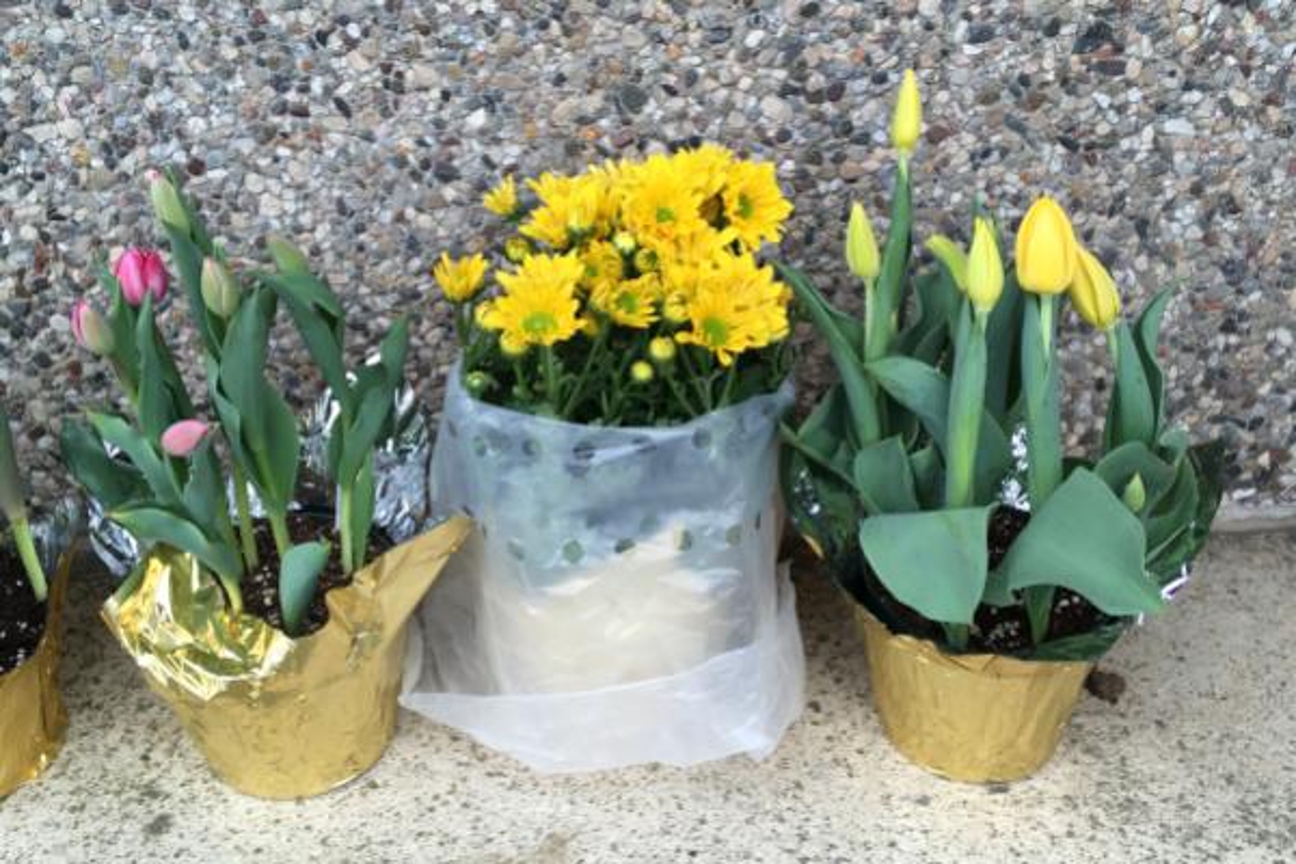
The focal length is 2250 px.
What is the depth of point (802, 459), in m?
1.395
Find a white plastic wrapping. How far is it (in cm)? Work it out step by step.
Location: (610, 590)
Edges: (433, 508), (800, 642)
Size in the image = √((800 − 433)² + (642 − 508)²) = 391 px
Actual size ≈ 24.0 cm
Distance from the camera = focal length × actual size / size in the image = 2250 × 24.0 / 391 = 138.1 cm
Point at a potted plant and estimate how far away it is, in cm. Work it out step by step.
Location: (992, 484)
Edges: (908, 76), (1011, 776)
Size in the image = √((1011 − 908)² + (776 − 76)²) = 708 px
Actual size ≈ 41.1 cm
Distance from the camera = focal length × actual size / size in the image = 2250 × 41.1 / 708 = 130.6 cm
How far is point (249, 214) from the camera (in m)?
1.467
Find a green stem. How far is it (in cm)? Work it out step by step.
Location: (966, 411)
Edges: (957, 506), (975, 312)
Size in the image = √((975 − 957)² + (506 − 312)²) = 195 px
Actual size ≈ 10.8 cm
Distance from the camera = focal length × actual size / size in the image = 2250 × 10.8 / 195 = 124.6 cm
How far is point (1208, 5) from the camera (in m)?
1.449
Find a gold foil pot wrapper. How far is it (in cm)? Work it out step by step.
Location: (277, 675)
Edges: (147, 675), (402, 657)
Size in the image = √((402 − 147)² + (675 − 657)²) = 256 px
Actual size ≈ 15.0 cm
Distance from the camera = focal length × actual size / size in the image = 2250 × 15.0 / 256 = 131.8 cm
